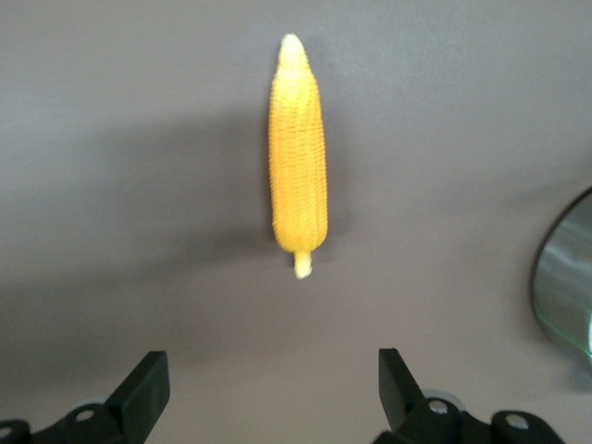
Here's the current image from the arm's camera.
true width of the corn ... 46 mm
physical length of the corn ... 207 mm
